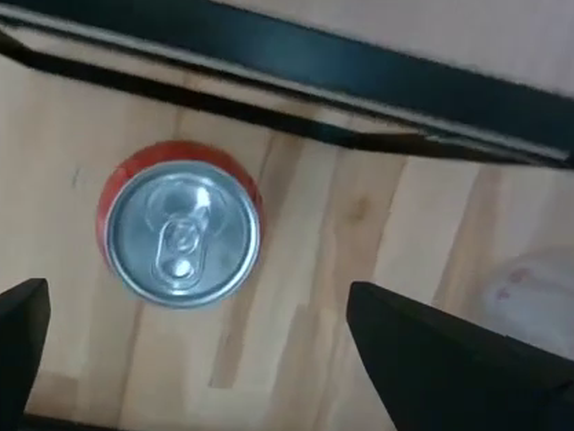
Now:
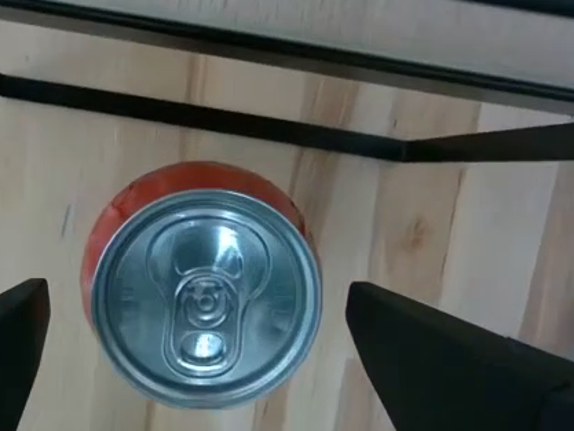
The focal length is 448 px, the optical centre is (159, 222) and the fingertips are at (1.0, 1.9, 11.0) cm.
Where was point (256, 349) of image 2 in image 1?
[215, 272]
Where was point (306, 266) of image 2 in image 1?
[252, 220]
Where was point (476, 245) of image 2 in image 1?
[408, 224]
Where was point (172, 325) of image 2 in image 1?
[158, 251]
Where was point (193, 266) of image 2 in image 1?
[176, 212]
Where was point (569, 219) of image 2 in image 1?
[482, 210]
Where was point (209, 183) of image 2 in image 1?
[195, 156]
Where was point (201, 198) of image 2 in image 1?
[187, 167]
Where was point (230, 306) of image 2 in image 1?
[199, 241]
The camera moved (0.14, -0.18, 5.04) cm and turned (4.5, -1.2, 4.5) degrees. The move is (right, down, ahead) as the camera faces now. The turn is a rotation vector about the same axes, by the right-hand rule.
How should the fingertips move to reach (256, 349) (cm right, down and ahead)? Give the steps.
Match in image 1: (215, 272)
Lens distortion: small
With the camera's turn undone = (215, 272) rotated by (-4.5, 1.2, -4.5) degrees = (230, 303)
Disparity in y = 303 − 349 = -46 px
Pixels from centre = 303 − 222 = 81 px
Depth = (focal length × move down − pixels from centre × move ahead) ÷ disparity = (448 × (-0.18) − 81 × 5.04) ÷ (-46) = (-80.64 − 408.24) ÷ (-46) = -488.88 ÷ (-46) = 10.6 cm
Right of the camera = (x − centre x) × depth ÷ focal length = (256 − 159) × 10.6 ÷ 448 = 2.3 cm
Down from the camera = (y − centre y) × depth ÷ focal length = (349 − 222) × 10.6 ÷ 448 = 3.0 cm
Offset = (right, down, depth) − fingertips = (2.3, 3.0, 10.6) − (1.0, 1.9, 11.0) = (1.3, 1.1, -0.4) cm
If I closed now, would that point be between the fingertips? yes
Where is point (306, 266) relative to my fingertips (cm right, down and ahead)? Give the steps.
Match in image 1: (252, 220)
Lens distortion: small
With the camera's turn undone = (252, 220) rotated by (-4.5, 1.2, -4.5) degrees = (263, 248)
Disparity in x = 263 − 306 = -43 px
Pixels from centre = 263 − 159 = 104 px
Depth = (focal length × move right − pixels from centre × move ahead) ÷ disparity = (448 × 0.14 − 104 × 5.04) ÷ (-43) = (62.72 − 524.16) ÷ (-43) = -461.44 ÷ (-43) = 10.7 cm
Right of the camera = (x − centre x) × depth ÷ focal length = (306 − 159) × 10.7 ÷ 448 = 3.5 cm
Down from the camera = (y − centre y) × depth ÷ focal length = (266 − 222) × 10.7 ÷ 448 = 1.1 cm
Offset = (right, down, depth) − fingertips = (3.5, 1.1, 10.7) − (1.0, 1.9, 11.0) = (2.5, -0.8, -0.3) cm
If I closed now, would that point be between the fingertips? maybe
